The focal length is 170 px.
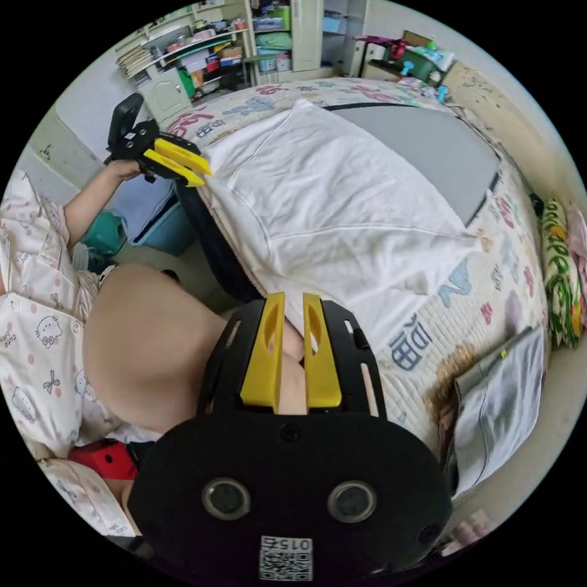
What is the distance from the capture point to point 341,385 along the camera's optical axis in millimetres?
63

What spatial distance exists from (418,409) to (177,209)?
3.963 ft

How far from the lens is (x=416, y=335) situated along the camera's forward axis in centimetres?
30.9

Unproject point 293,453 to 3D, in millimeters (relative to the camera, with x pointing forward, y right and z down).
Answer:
(38, 0, 46)

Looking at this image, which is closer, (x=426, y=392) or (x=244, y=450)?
(x=244, y=450)

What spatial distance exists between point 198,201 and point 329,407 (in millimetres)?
489

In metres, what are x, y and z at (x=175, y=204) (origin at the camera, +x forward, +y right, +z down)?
(0.697, -0.593, -0.450)

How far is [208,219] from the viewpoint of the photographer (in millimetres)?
357

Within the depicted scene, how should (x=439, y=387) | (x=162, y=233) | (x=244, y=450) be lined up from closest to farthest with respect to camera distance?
(x=244, y=450)
(x=439, y=387)
(x=162, y=233)

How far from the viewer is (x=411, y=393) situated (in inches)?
11.07

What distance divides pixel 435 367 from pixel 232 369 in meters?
0.425

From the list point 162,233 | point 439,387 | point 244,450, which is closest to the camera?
point 244,450

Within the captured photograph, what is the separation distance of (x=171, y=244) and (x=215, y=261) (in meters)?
0.861

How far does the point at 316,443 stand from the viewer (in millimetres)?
40

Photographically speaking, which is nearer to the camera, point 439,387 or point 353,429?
point 353,429

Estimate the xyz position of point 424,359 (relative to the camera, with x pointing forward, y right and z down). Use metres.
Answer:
(0.293, 0.281, 0.138)

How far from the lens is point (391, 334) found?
0.304 meters

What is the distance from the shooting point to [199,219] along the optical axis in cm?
36.3

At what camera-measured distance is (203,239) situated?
353 mm

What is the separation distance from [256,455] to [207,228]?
16.36 inches

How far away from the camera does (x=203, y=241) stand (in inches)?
13.85
